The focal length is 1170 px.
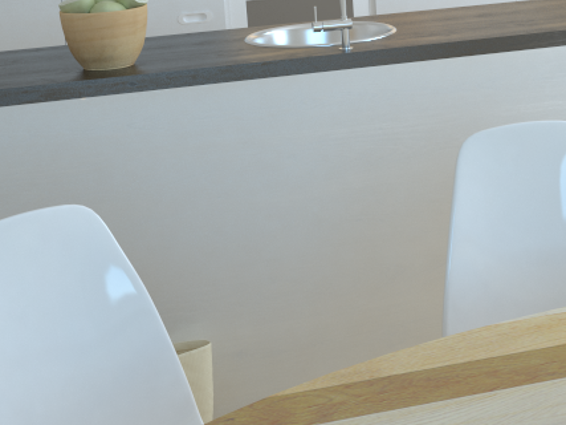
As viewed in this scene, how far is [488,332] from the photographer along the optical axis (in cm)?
171

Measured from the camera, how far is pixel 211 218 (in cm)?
283

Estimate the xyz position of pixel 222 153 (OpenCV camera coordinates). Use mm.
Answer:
(-142, -139, 2786)

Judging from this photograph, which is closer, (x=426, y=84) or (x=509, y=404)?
(x=509, y=404)

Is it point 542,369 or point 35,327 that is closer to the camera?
point 542,369

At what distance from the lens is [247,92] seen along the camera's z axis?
2758 millimetres

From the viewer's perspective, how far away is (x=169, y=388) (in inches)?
78.3

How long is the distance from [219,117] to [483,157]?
2.64ft

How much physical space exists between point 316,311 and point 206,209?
15.0 inches

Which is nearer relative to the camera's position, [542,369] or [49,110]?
[542,369]

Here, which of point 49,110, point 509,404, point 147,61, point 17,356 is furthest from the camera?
point 147,61

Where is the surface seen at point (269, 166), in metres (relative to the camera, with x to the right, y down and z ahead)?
(-0.03, -0.11, 2.82)

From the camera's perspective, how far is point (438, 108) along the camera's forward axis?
2857 mm

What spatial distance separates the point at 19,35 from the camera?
4381mm

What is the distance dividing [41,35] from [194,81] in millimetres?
1837

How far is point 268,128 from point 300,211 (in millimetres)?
222

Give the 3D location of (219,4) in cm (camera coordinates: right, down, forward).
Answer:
(-25, -79, 449)

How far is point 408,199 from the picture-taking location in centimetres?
291

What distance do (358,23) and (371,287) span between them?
761mm

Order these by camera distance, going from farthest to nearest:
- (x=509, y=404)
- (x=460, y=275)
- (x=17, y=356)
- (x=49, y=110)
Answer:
(x=49, y=110), (x=460, y=275), (x=17, y=356), (x=509, y=404)

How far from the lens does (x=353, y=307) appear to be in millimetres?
2957

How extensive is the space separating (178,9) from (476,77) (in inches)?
74.1

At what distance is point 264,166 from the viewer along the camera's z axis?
282 centimetres
